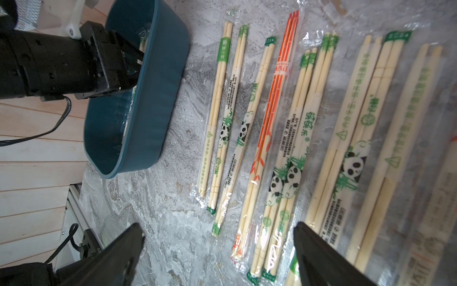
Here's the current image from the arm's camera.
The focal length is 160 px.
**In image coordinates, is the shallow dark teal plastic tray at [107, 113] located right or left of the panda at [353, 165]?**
left

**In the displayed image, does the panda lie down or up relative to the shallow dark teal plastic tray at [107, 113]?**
down

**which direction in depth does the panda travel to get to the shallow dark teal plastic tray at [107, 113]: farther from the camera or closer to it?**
farther

